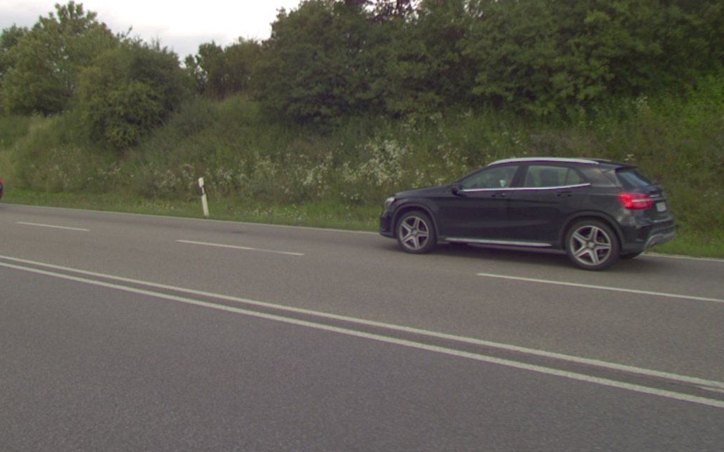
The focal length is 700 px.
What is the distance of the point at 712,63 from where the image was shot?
1902cm

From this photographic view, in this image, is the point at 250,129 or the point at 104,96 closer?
the point at 250,129

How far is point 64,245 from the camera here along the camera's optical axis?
1224 centimetres

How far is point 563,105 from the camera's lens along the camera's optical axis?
758 inches

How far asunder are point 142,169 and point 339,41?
9.01 meters

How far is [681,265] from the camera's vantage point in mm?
10871

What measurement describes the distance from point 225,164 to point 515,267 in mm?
14939

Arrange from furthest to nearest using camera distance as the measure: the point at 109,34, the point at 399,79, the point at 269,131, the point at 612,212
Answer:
the point at 109,34, the point at 269,131, the point at 399,79, the point at 612,212

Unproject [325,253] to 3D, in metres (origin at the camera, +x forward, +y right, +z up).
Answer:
(11.75, -0.64, -0.42)

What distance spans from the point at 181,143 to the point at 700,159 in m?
17.9

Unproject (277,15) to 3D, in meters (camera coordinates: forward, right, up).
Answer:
(25.27, -3.09, 7.53)

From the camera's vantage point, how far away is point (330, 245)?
1285 centimetres

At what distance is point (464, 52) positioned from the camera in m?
20.2

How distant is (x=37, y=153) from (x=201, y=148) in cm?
1175

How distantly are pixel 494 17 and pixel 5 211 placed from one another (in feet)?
52.2

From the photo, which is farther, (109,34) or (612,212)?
(109,34)

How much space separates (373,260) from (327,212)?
27.1 ft

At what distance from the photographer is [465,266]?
33.9ft

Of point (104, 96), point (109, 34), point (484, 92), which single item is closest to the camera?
point (484, 92)

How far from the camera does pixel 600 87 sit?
17.9m

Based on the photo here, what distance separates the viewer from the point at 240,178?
21459 millimetres

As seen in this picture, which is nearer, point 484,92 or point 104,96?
point 484,92

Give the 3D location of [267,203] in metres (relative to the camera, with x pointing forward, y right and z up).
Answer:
(20.71, -2.83, 0.65)
